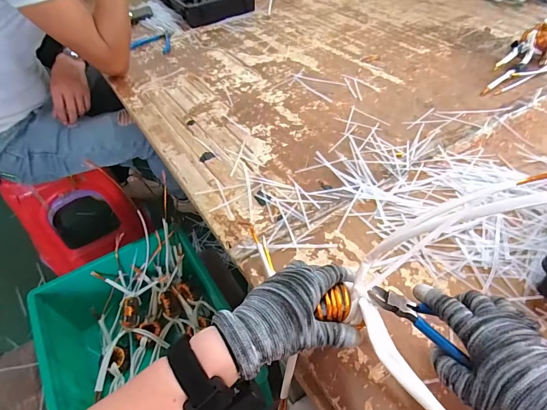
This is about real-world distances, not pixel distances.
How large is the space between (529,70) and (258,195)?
0.698m

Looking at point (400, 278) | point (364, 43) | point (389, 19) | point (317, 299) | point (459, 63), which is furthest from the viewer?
point (389, 19)

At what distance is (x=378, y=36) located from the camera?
98.6 cm

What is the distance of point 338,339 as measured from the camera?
323 mm

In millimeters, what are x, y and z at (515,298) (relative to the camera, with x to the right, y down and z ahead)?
(305, 118, 422)

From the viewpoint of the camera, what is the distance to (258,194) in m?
0.582

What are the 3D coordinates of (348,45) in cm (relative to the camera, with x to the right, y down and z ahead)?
(20.3, -42.0, 96.3)

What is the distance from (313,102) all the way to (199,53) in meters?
0.406

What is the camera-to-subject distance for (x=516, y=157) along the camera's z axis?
0.603 meters

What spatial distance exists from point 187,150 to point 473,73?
66.7 centimetres

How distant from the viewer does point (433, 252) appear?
480mm

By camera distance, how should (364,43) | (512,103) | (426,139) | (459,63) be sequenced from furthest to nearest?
1. (364,43)
2. (459,63)
3. (512,103)
4. (426,139)

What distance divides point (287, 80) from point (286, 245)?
0.488m

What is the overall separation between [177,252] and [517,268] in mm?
877

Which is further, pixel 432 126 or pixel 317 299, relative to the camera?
pixel 432 126

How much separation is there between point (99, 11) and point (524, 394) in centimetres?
99.2

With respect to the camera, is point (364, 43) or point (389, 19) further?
point (389, 19)

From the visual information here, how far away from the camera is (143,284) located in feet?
3.436

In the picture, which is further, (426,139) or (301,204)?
(426,139)

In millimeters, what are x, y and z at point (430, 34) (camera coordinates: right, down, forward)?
(429, -461, 977)

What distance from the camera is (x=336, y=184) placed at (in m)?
0.581

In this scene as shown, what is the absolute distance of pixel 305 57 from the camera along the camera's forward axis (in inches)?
36.71

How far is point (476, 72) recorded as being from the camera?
0.815m
